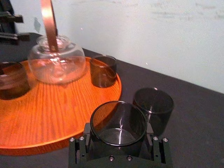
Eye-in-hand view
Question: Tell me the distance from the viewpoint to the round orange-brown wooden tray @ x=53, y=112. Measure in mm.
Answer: Maybe 268 mm.

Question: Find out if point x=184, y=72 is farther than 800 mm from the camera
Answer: no

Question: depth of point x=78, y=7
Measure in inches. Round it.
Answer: Maybe 20 in.

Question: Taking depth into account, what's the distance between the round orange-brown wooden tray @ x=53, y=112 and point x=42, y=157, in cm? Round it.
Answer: approx 9 cm

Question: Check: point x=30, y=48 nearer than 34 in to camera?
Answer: yes

